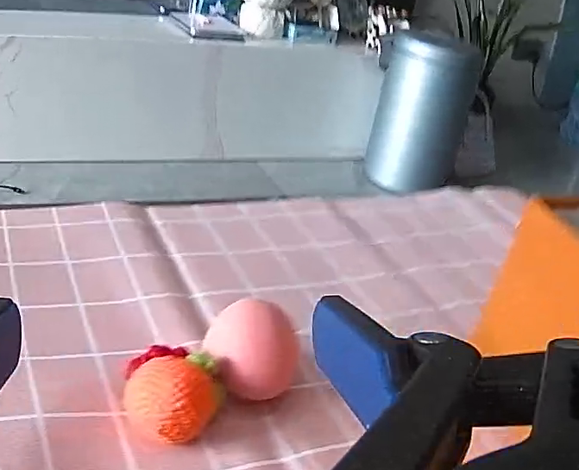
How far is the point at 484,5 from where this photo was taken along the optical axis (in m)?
1.921

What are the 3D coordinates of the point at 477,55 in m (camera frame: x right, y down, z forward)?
(0.489, -0.435, 1.539)

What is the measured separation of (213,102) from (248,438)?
1293mm

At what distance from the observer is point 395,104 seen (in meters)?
1.593

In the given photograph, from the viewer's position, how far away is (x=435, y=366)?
9.6 centimetres

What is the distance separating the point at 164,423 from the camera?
0.937 ft

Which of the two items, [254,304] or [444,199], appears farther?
[444,199]

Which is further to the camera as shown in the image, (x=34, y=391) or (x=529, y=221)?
(x=529, y=221)

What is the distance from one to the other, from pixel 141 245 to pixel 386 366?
0.358 meters

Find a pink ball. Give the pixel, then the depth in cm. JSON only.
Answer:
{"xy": [252, 350], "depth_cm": 31.9}

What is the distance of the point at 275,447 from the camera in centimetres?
31.3

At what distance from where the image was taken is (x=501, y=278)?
1.251 ft

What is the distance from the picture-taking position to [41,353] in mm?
333

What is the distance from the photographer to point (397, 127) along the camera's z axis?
5.269ft

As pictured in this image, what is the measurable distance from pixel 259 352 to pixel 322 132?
1.440 m

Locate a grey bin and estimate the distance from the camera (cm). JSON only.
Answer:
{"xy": [418, 111], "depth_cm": 156.4}

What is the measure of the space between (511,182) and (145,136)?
3.542 ft

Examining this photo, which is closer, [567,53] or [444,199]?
[444,199]

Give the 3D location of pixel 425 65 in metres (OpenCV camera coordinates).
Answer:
(0.342, -0.400, 1.511)
